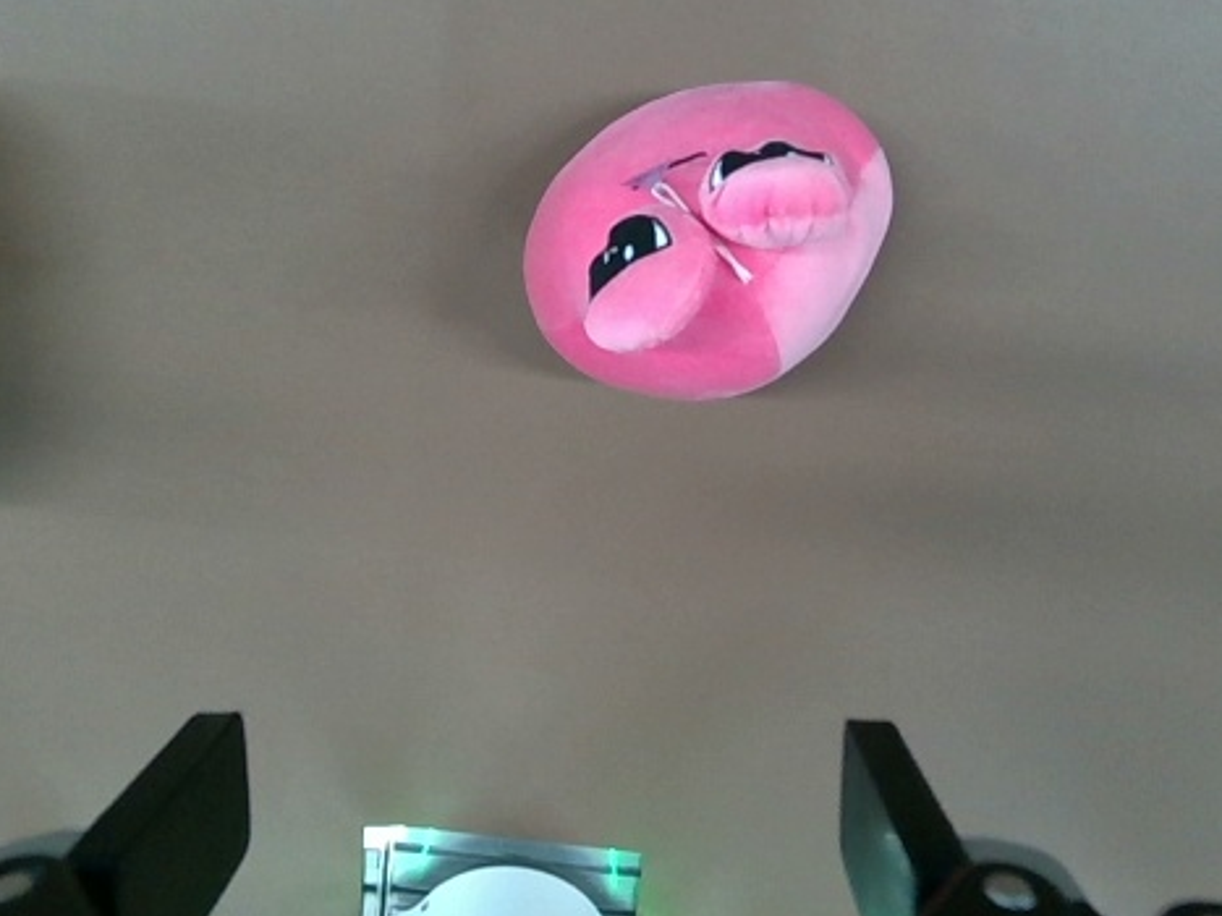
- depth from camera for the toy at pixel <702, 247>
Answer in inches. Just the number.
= 15.2
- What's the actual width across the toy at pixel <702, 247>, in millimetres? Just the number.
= 177
